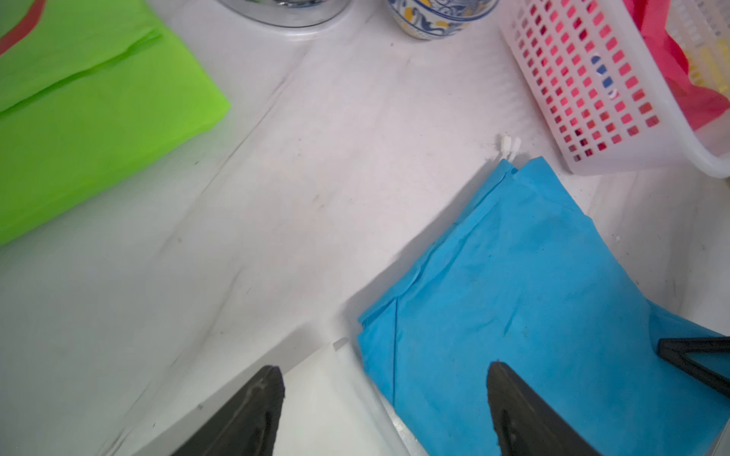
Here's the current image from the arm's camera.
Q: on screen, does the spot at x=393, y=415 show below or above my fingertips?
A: Below.
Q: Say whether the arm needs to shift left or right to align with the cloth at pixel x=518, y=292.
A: right
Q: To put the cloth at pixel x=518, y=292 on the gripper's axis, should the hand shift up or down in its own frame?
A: down
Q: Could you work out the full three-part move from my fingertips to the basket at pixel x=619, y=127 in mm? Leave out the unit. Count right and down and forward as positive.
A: 199, -63, 156
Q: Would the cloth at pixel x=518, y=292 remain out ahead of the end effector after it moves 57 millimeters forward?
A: Yes.
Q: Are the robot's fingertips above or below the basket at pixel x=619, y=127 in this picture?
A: Below.
